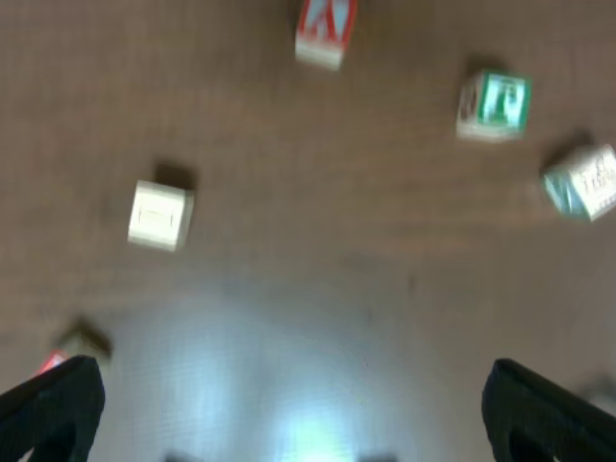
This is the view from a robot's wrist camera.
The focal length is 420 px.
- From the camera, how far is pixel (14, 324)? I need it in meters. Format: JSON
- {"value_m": 0.272}
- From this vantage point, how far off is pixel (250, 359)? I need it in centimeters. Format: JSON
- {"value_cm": 28.4}
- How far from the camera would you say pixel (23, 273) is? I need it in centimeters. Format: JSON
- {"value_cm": 27.0}
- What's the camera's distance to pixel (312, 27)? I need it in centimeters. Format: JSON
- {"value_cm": 24.4}
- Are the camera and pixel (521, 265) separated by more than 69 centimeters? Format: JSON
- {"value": false}
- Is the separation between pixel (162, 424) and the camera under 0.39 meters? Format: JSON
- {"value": true}
